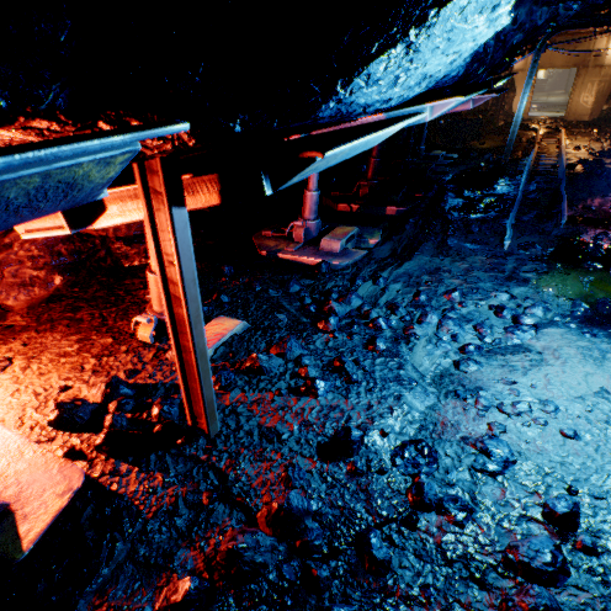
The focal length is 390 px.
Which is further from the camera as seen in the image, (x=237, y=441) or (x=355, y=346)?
(x=355, y=346)

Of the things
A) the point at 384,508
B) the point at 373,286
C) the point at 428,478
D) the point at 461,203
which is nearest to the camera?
the point at 384,508

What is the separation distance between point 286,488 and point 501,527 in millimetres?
1410

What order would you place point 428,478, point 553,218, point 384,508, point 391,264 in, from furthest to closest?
point 553,218 > point 391,264 > point 428,478 > point 384,508

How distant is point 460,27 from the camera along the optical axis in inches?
75.2

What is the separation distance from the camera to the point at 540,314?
4.73 metres

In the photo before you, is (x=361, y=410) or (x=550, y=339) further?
(x=550, y=339)

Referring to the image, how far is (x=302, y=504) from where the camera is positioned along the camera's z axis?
245cm

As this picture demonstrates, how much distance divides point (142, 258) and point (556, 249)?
663 cm

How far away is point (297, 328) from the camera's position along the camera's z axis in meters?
4.44

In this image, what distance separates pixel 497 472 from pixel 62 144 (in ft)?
10.1

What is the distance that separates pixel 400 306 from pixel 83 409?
3.53 metres

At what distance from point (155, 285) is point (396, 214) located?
577cm

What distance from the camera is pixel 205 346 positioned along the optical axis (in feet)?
8.61

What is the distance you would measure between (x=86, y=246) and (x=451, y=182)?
9164 mm

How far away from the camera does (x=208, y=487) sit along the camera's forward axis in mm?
2658

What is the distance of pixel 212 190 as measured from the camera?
2.19 metres

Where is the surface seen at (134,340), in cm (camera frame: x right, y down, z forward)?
(-181, 38, 419)

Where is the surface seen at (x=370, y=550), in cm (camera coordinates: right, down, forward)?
(39, 146, 223)

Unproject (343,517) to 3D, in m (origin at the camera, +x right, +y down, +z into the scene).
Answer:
(0.25, 1.39, 2.46)

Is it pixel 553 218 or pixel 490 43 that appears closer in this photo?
pixel 490 43

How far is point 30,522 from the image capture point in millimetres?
2298

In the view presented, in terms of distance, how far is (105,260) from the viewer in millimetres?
5995
